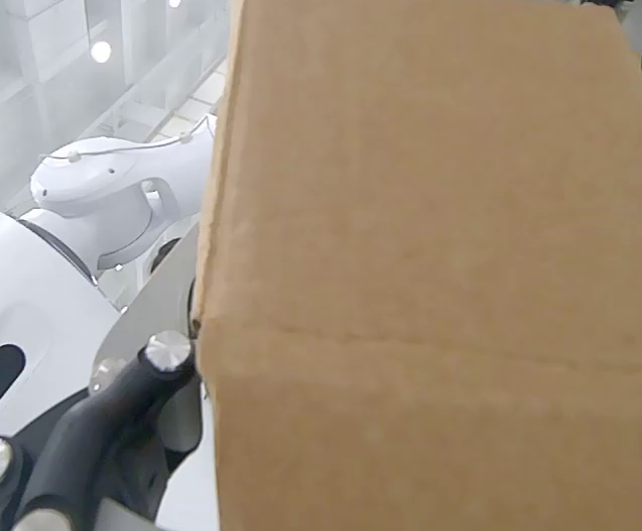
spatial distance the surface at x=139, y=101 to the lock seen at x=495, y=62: no lock visible
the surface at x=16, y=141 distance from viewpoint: 4.1 meters
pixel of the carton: x=471, y=311
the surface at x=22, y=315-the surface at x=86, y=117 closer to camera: the surface at x=22, y=315
